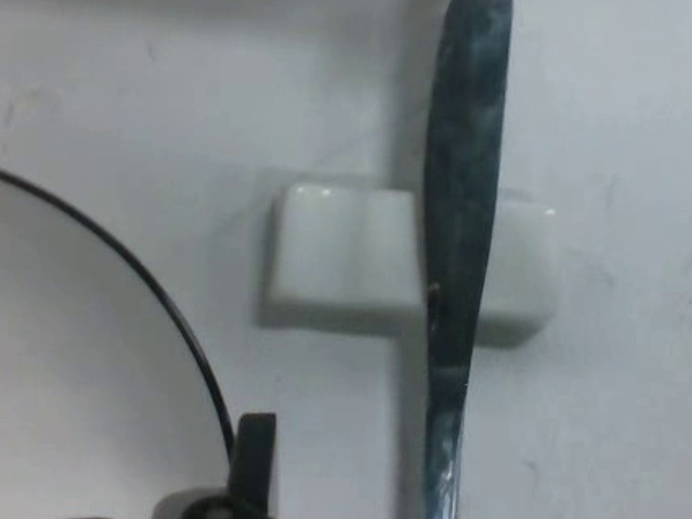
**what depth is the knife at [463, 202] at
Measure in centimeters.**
about 25.5 cm

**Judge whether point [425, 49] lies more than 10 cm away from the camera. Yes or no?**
yes

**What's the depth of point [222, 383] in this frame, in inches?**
about 10.4 in

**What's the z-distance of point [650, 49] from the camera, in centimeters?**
about 28.8 cm

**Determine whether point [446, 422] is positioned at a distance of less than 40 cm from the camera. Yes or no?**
yes

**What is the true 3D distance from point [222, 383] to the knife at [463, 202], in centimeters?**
about 8.1 cm

